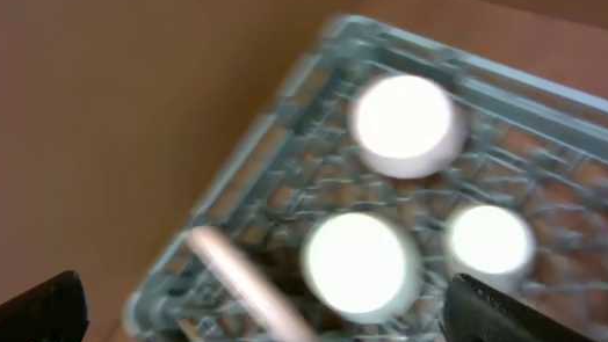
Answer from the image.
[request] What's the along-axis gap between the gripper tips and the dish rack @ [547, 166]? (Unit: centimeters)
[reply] I'd say 28.7 centimetres.
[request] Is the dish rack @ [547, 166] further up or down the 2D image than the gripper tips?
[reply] The dish rack @ [547, 166] is further up in the 2D image.
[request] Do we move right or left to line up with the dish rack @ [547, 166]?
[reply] The answer is right.
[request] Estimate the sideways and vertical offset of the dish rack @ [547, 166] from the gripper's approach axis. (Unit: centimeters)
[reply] It's 30.0 centimetres to the right and 10.5 centimetres down in the gripper's frame.
